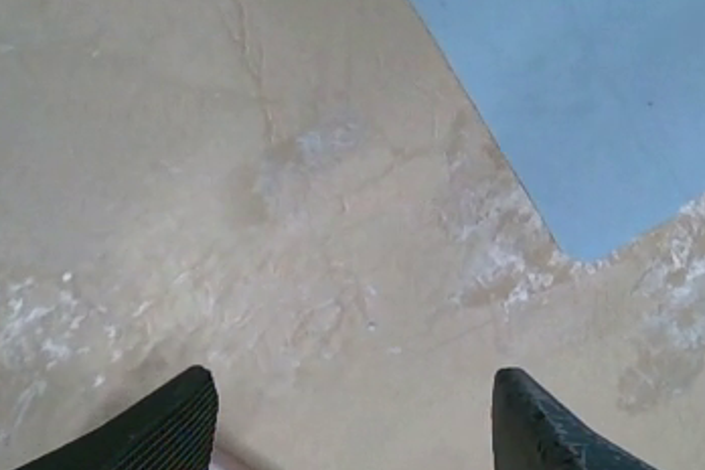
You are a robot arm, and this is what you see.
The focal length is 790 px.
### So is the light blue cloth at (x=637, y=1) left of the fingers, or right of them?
Right.

